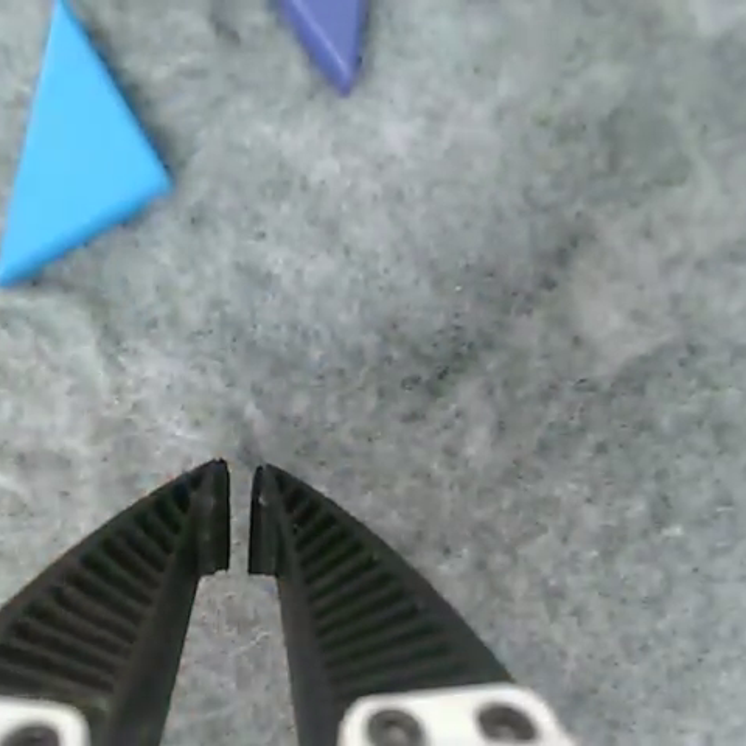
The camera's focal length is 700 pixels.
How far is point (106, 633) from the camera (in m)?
0.087
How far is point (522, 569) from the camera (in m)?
0.143
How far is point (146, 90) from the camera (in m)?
0.125
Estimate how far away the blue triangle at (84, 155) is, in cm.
11.4
